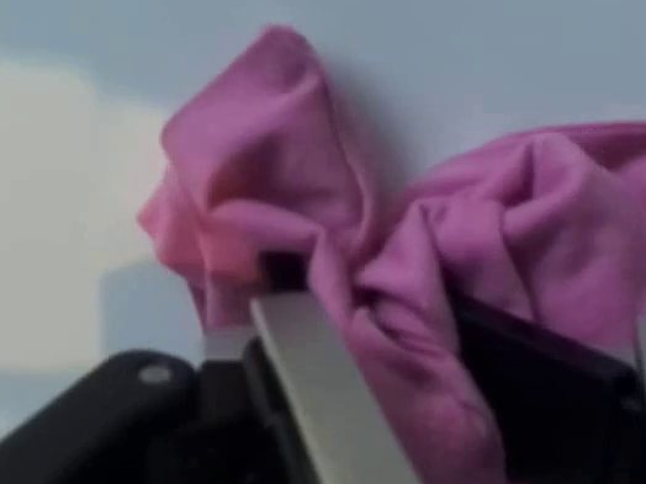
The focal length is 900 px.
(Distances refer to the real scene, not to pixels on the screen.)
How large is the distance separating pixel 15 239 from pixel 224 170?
64mm

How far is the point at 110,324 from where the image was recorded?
199mm

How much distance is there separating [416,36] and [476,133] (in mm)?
23

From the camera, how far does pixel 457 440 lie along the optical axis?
145 mm

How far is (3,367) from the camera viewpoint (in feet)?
0.667

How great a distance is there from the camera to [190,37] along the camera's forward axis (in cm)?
17.6

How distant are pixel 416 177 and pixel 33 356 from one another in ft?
0.310

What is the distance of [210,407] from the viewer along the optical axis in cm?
12.0

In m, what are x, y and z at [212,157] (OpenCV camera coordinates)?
(-0.019, -0.015, 0.154)

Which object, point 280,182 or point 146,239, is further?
point 146,239

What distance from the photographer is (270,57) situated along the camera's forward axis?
0.534ft

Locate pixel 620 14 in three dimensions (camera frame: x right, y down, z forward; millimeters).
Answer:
(54, -43, 175)

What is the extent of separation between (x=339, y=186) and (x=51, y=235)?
69 millimetres

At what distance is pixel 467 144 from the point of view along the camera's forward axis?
0.605 ft

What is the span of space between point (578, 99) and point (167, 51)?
0.264 ft

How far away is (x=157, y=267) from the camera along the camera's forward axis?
19.4cm

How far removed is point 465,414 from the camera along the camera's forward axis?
0.473 feet

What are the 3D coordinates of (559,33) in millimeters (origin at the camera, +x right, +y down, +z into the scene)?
(44, -40, 177)

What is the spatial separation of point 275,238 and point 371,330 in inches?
0.88

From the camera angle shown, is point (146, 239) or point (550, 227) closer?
point (550, 227)
